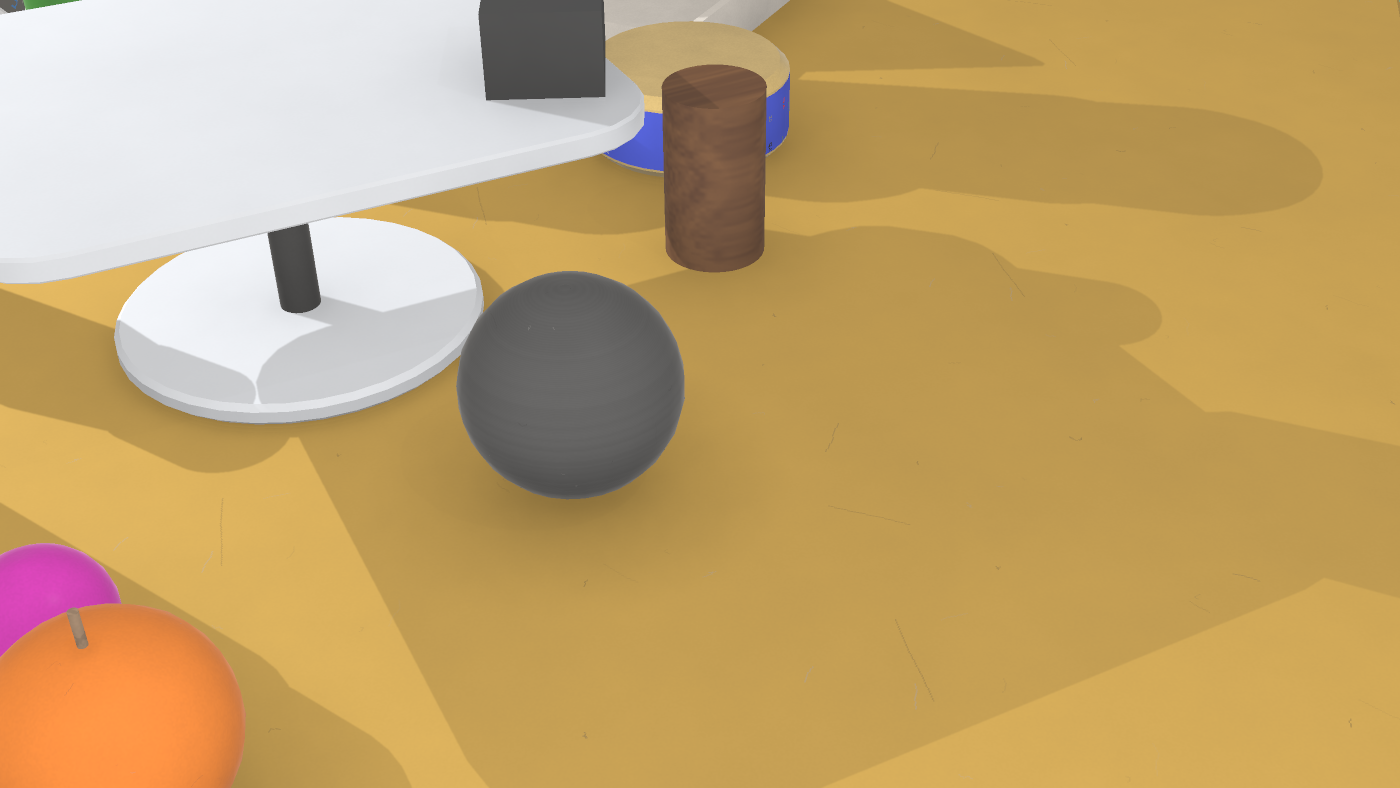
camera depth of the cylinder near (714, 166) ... 58 cm
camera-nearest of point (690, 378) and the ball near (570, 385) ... the ball near (570, 385)
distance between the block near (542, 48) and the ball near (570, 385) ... 11 cm
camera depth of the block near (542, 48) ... 50 cm
